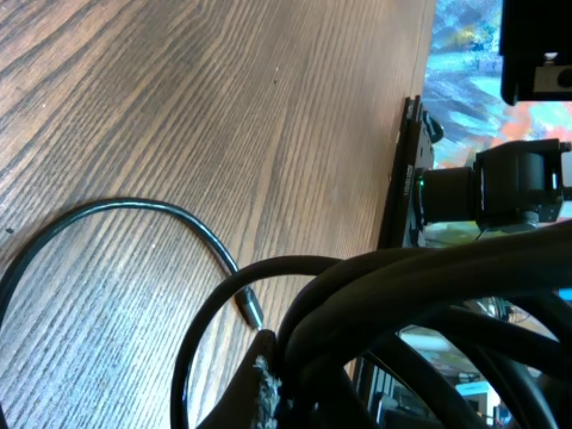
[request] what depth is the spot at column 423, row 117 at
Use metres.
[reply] 0.508 metres
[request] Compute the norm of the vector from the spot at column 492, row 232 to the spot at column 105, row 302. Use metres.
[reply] 0.356 metres
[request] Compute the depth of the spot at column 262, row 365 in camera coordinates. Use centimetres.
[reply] 7.4 centimetres
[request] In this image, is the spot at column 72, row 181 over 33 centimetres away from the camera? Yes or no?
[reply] no
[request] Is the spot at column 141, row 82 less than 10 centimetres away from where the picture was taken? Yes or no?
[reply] no
